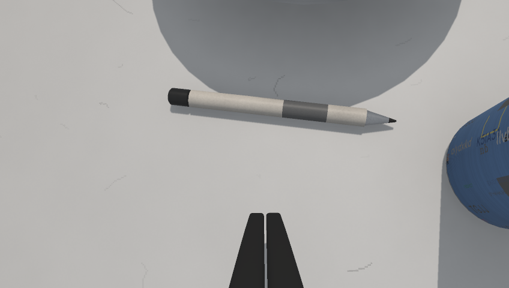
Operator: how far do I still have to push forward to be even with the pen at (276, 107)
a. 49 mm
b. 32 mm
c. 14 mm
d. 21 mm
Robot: b. 32 mm
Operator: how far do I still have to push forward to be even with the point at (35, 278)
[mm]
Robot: 16 mm
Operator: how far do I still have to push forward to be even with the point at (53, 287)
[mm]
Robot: 13 mm
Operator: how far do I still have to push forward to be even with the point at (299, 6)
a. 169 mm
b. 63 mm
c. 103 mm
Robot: b. 63 mm
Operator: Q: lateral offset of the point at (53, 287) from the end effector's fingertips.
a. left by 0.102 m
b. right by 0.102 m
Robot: a. left by 0.102 m
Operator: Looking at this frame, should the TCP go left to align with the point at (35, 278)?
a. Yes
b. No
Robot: a. Yes
